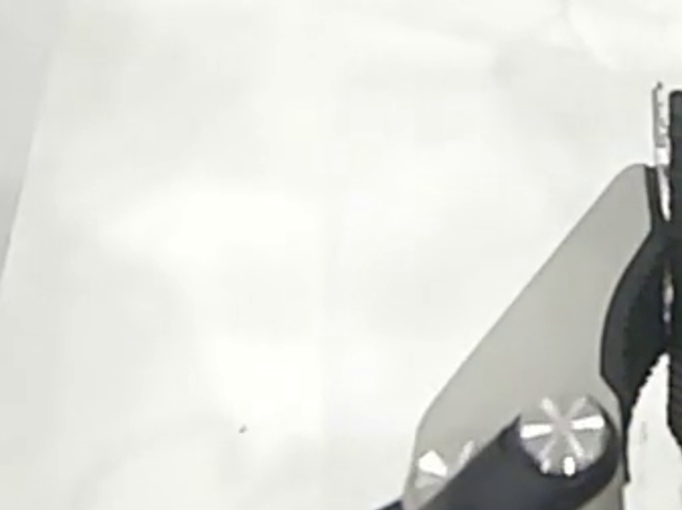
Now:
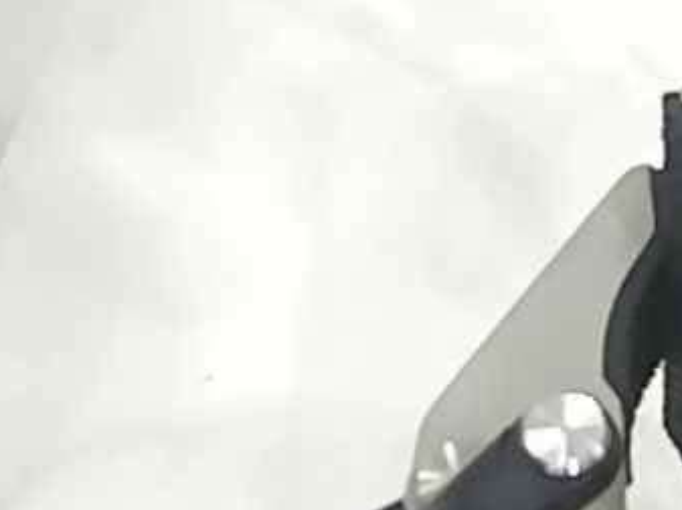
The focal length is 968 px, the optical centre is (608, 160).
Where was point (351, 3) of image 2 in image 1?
[330, 17]
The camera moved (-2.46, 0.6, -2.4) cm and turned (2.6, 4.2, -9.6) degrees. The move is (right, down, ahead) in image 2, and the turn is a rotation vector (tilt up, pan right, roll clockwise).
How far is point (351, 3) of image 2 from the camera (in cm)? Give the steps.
Match in image 1: (330, 17)
Lens distortion: small
Corrected for the turn = (330, 17) rotated by (-2.6, -4.2, 9.6) degrees = (279, 8)
Parallax in x = 279 - 351 = -72 px
Pixels from centre = 279 - 608 = -329 px
Depth = (focal length * move right - pixels from centre * move ahead) / parallax = (968 * (-2.46) - (-329) * (-2.4)) / (-72) = (-2381.28 - 789.6) / (-72) = -3170.88 / (-72) = 44.0 cm
